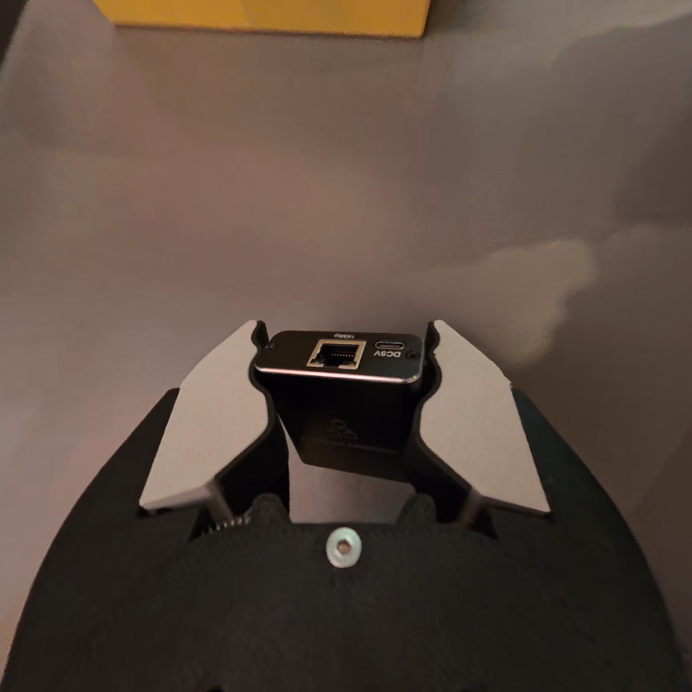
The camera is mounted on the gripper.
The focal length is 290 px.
The distance between the lens and the switch located at (337, 412) is 0.094 m.
The depth of the grey table located at (299, 187) is 0.208 m.
The straight-line distance between the spot at pixel (554, 177) and the grey table located at (299, 187) is 0.168 m.
The Euclidean distance from the small oval power socket located at (390, 344) to the switch located at (337, 412) measures 0.028 m.
Of the small oval power socket located at (390, 344) and the spot at pixel (266, 518), the shallower in depth is the spot at pixel (266, 518).
The range from the camera to the yellow box located at (269, 15) is 0.216 m.
